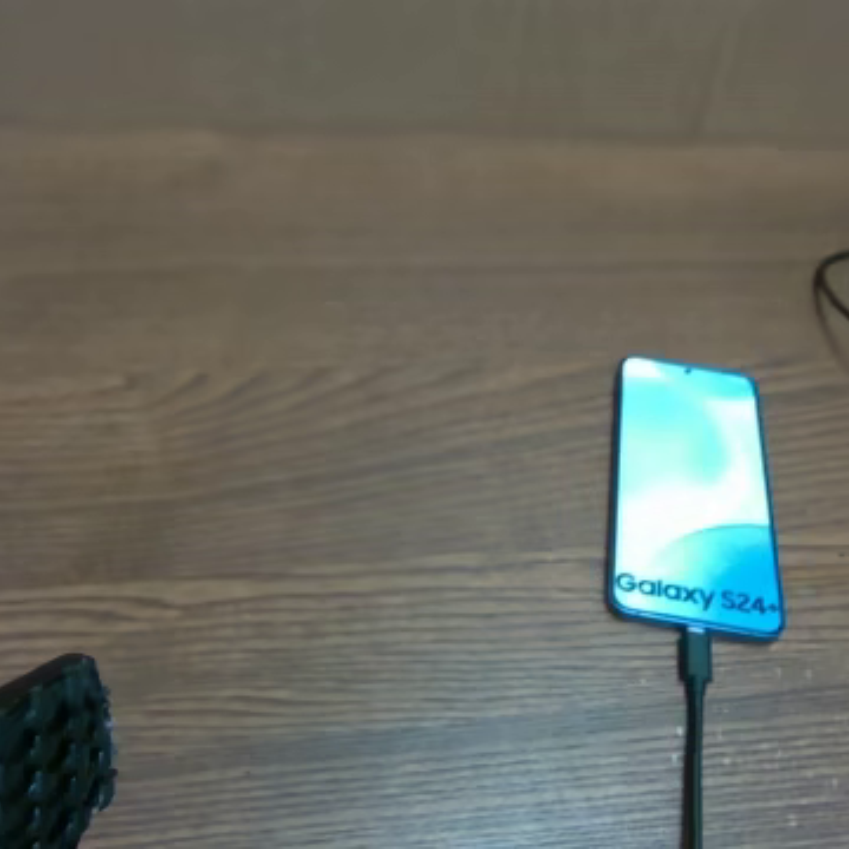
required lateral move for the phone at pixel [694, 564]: right
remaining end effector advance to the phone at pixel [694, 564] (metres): 0.21
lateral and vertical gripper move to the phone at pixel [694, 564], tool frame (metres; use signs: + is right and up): 0.10, -0.13
